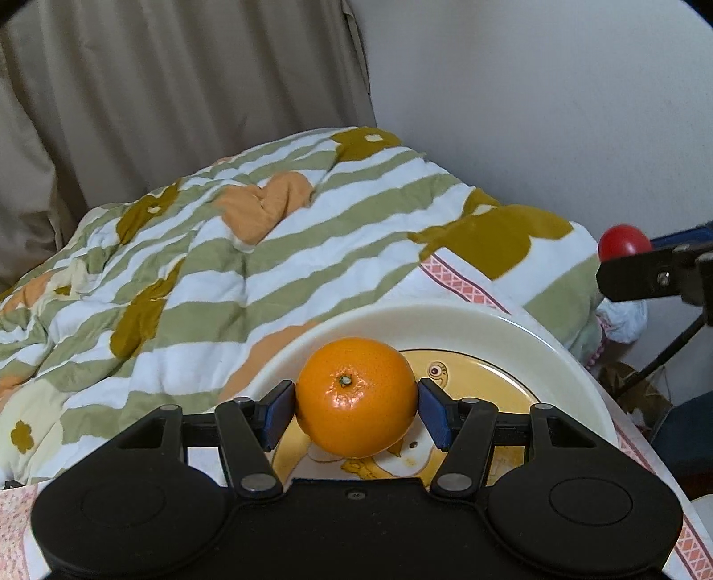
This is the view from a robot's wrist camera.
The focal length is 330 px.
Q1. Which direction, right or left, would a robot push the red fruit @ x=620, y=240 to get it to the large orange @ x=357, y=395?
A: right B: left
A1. B

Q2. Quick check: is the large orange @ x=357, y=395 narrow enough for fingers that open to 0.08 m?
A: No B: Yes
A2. B

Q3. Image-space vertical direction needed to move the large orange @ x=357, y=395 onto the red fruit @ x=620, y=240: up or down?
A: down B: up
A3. B

